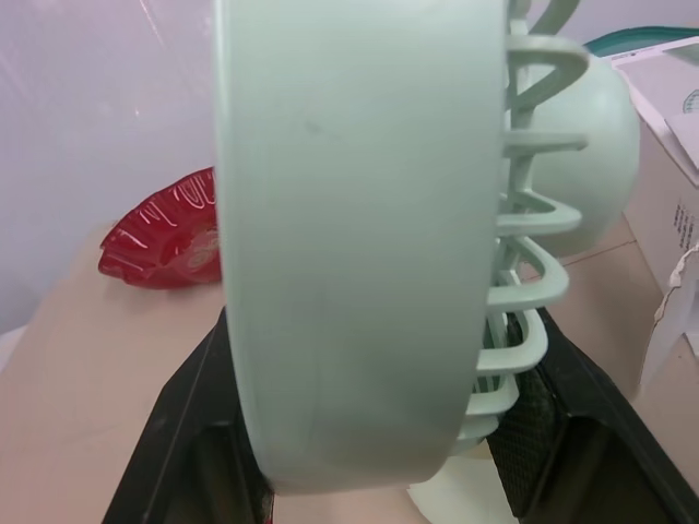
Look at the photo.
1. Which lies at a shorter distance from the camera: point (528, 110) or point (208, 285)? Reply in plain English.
Should be point (528, 110).
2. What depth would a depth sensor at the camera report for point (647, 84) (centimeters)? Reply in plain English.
Somewhere near 30.2 centimetres.
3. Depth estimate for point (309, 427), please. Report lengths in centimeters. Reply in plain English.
Point (309, 427) sits about 5.9 centimetres away.
